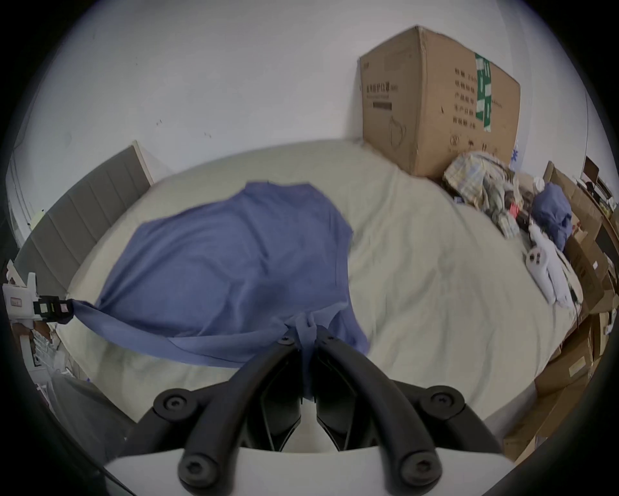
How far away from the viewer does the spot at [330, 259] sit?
Maybe 290 millimeters.
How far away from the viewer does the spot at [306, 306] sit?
Maybe 228 millimeters.
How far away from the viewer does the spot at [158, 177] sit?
Maybe 988 millimeters.
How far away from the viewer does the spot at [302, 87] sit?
Maybe 731 millimeters.
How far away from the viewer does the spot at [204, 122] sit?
Maybe 807 millimeters.
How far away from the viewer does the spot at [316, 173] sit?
Maybe 545 millimeters.
